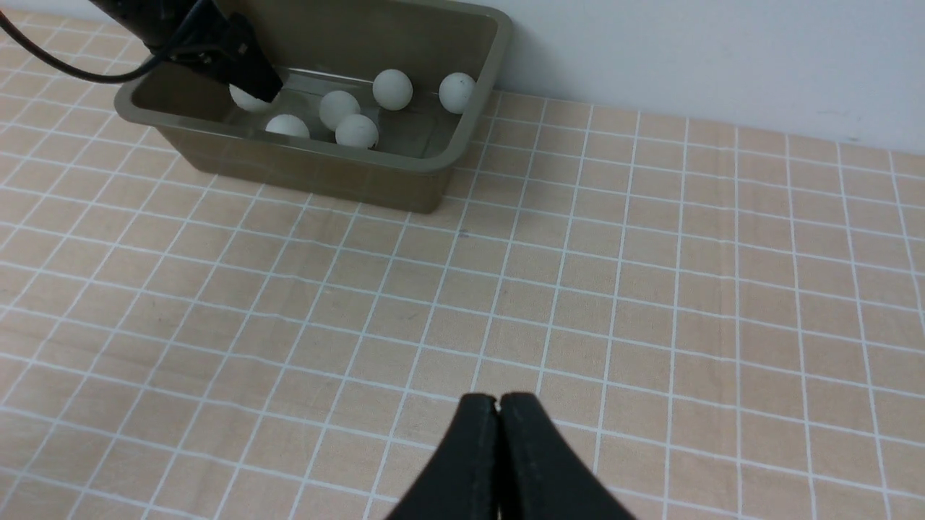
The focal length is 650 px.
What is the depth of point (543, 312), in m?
0.525
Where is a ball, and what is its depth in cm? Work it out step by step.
Position in the image: (393, 89)
Endpoints: (392, 69), (392, 110)
Size in the image = 110 - 69 = 41 px
Actual size: about 3.9 cm
Distance from the camera = focal length * actual size / size in the image = 650 * 3.9 / 41 = 61.8 cm
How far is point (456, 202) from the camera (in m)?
0.598
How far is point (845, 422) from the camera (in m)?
0.467
